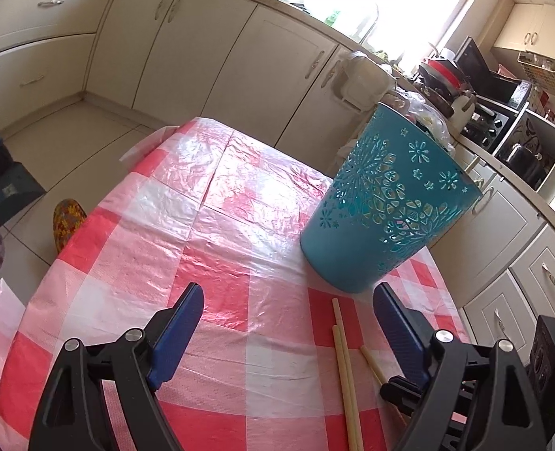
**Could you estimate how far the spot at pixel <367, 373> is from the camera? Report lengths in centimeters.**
The depth is 17.0 centimeters.

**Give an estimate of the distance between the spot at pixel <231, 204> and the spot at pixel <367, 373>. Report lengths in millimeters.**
It's about 205 millimeters.

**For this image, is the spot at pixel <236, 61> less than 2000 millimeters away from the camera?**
Yep.

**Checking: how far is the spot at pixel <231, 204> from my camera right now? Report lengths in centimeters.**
I'd say 24.3 centimeters.

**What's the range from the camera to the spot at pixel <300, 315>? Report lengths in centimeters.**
It's roughly 18.8 centimeters from the lens.

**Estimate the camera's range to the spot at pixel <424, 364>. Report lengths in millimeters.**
The depth is 61 millimeters.

